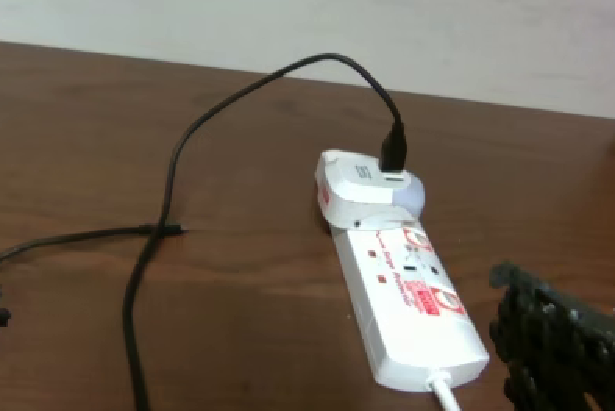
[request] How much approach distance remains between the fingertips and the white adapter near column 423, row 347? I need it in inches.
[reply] ~5 inches.
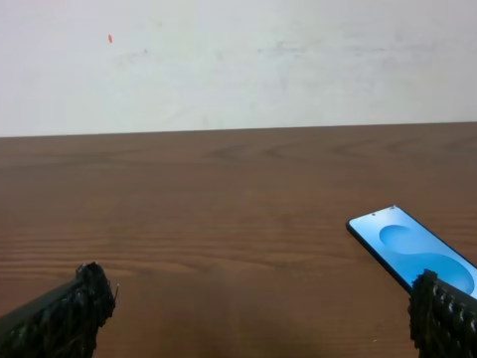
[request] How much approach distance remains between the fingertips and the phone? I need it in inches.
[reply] ~8 inches.
